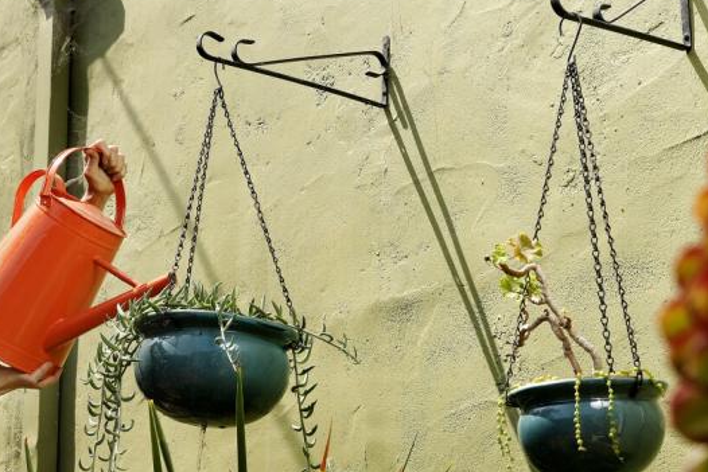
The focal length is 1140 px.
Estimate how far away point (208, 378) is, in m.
1.909
